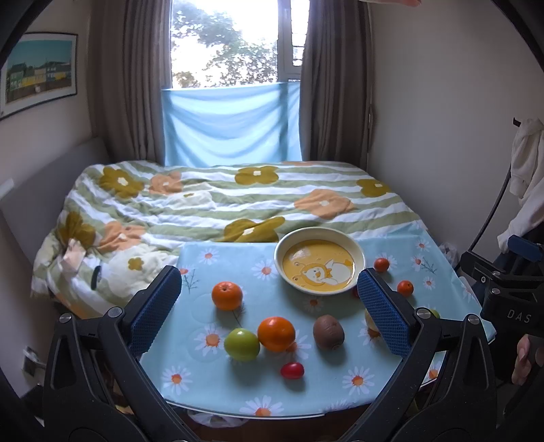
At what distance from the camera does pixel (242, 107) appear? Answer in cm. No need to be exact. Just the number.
148
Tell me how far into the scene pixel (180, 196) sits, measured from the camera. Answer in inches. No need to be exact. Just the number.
42
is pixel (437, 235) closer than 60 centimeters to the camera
Nope.
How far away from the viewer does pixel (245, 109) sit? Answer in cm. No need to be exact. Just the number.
148
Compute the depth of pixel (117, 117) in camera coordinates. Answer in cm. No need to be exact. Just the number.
116
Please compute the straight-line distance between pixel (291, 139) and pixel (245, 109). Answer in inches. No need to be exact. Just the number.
18
